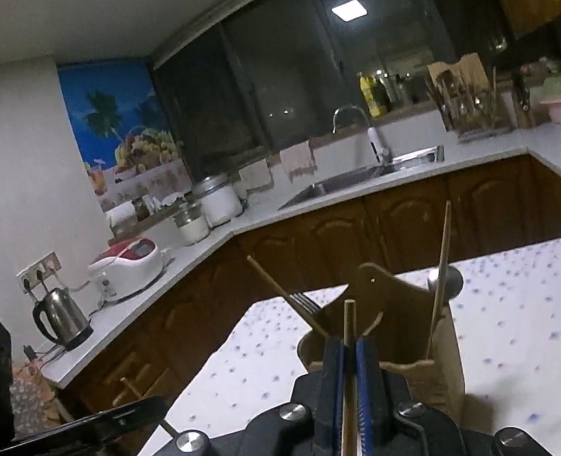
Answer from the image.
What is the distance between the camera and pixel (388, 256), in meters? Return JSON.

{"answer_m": 1.396}

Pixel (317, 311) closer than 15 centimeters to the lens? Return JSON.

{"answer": false}

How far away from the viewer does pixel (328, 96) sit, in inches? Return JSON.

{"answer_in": 76.9}

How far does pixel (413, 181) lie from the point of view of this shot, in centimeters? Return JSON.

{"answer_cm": 123.0}

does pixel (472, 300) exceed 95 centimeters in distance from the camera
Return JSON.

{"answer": false}

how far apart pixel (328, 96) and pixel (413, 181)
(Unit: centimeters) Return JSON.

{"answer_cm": 98.8}

